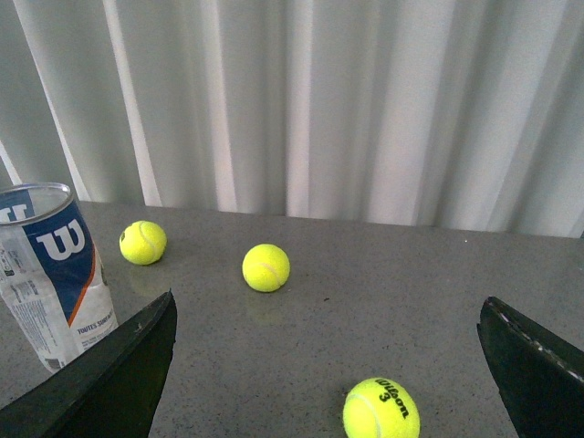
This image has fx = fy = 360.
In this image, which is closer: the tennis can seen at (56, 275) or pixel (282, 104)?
The tennis can seen at (56, 275) is in front.
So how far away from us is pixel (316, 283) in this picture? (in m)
The camera is 0.539 m from pixel (316, 283).
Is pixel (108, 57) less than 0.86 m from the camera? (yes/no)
Yes.
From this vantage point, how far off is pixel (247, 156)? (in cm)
Estimated at 66.5 cm.
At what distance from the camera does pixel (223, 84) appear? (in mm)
It's roughly 585 mm from the lens.
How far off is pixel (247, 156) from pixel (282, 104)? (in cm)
Approximately 11.2 cm.
